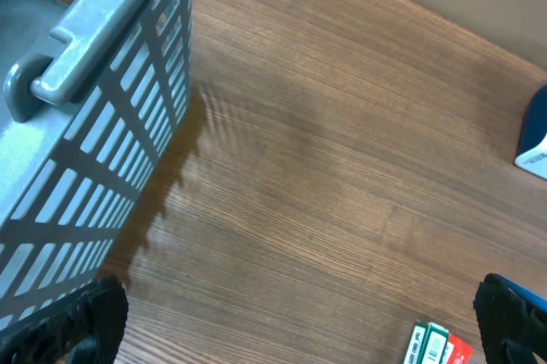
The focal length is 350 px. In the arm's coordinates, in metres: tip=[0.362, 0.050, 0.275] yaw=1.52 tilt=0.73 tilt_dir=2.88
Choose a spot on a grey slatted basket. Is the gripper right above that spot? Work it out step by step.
Grey slatted basket: at (74, 53)
Where the gripper would land: (251, 268)
Offset right in the image: about -0.070 m
Offset up in the image: about 0.069 m
Image right, in the arm's axes = (cos(yaw), sin(yaw)) = (cos(1.52), sin(1.52)) = (0.051, 0.999)
Image up, in the arm's axes = (-sin(yaw), cos(yaw)) = (-0.999, 0.051)
Move = offset right * image right + offset up * image up = -0.070 * (0.051, 0.999) + 0.069 * (-0.999, 0.051) = (-0.073, -0.066) m
Target = tip + move = (0.362, 0.050) + (-0.073, -0.066) = (0.289, -0.016) m
Distance to move = sqrt((-0.073)^2 + (-0.066)^2) = 0.098 m
Lined up (within 0.02 m)? 0.098 >= 0.02, so no
